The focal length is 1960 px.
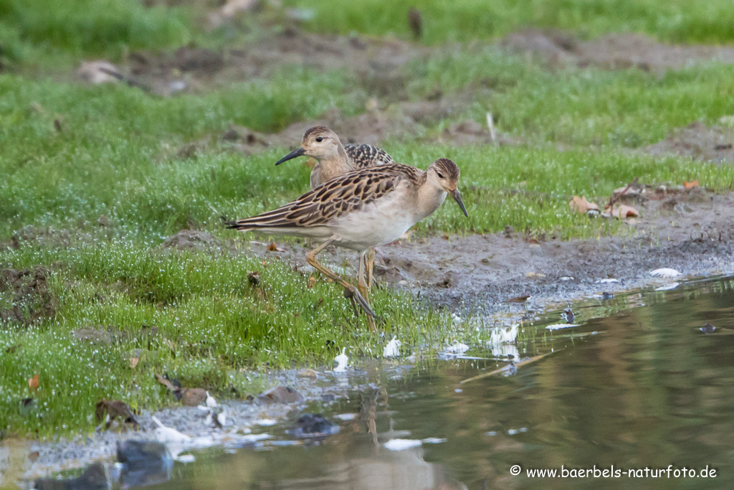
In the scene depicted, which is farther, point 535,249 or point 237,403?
point 535,249

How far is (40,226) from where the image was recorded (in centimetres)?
2205

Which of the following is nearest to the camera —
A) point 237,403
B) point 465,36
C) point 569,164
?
point 237,403

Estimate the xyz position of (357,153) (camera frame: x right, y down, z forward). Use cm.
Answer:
(-10, -97, 2075)

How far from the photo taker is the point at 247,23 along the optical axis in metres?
51.0

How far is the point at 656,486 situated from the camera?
9656 mm

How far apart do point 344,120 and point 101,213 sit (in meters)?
9.55

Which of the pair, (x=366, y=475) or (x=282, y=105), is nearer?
(x=366, y=475)

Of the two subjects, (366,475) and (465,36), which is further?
(465,36)

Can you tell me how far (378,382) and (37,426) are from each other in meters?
2.81

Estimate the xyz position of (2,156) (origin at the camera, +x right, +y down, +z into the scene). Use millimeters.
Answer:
(-4925, -1201, 26453)

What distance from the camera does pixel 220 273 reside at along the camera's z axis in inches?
706

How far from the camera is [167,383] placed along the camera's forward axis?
13.5 metres

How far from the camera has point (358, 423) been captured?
1224cm

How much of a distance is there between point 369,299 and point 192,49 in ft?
91.9

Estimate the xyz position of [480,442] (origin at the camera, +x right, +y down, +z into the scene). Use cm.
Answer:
(64, 112, 1109)

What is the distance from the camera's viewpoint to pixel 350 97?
3419cm

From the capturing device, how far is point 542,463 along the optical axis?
34.0 feet

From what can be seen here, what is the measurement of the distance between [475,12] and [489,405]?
38.3 m

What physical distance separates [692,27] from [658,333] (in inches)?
1224

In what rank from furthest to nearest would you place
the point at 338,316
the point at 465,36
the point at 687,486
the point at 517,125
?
the point at 465,36, the point at 517,125, the point at 338,316, the point at 687,486

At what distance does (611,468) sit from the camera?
33.3 feet

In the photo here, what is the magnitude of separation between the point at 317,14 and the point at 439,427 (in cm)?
4082
